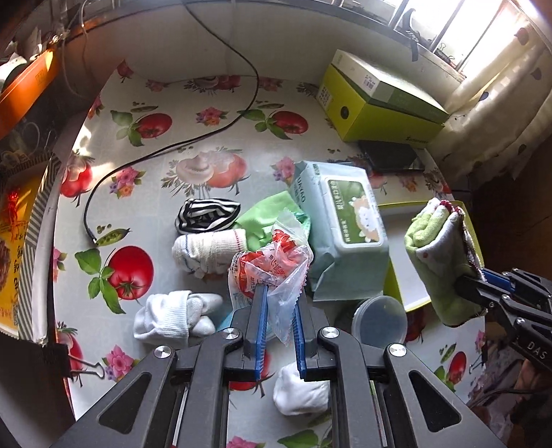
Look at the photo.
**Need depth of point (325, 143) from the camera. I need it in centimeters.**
36.6 centimeters

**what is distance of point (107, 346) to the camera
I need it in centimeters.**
17.4 centimeters

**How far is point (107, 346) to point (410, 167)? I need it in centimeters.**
59.0 centimeters

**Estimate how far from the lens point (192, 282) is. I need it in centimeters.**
23.2 centimeters

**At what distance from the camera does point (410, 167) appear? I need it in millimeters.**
385 millimeters

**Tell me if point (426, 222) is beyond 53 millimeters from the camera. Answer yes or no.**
yes

